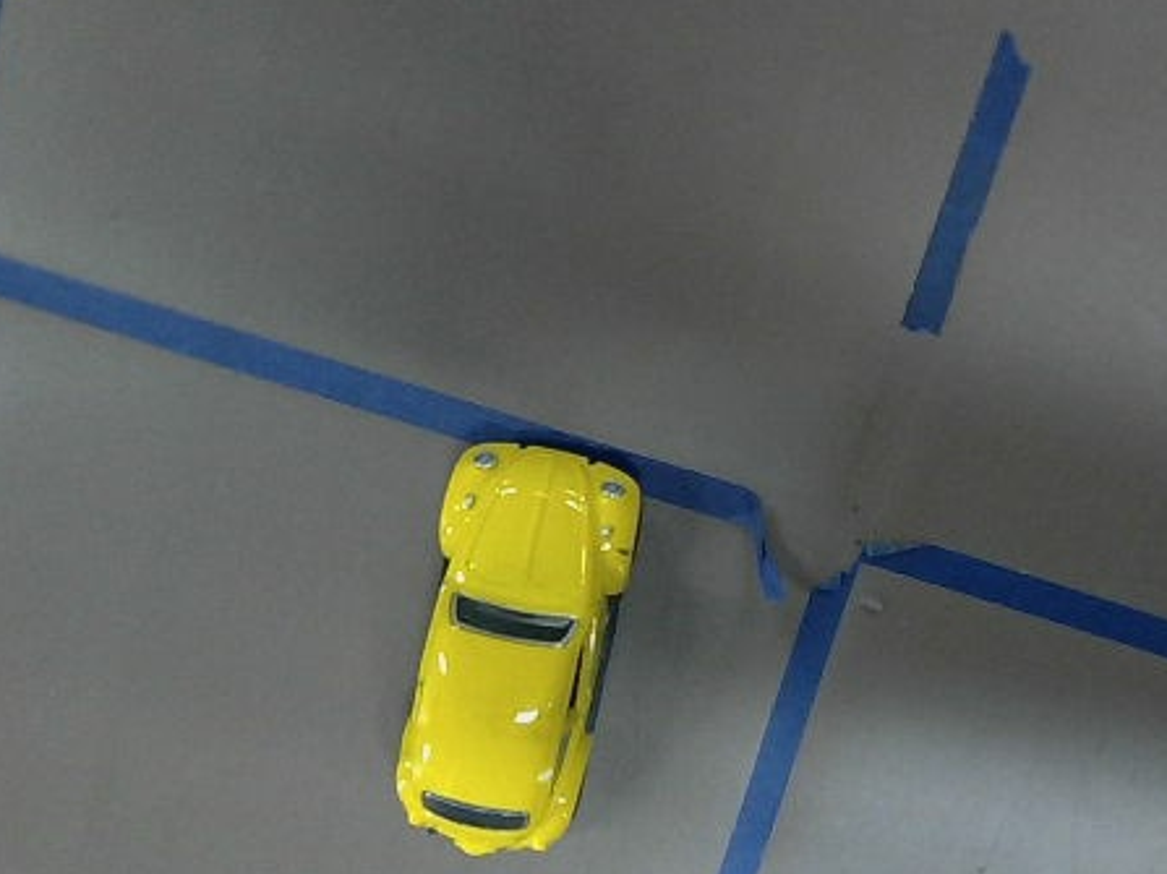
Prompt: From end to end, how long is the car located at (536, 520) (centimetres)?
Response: Estimated 10.6 centimetres.

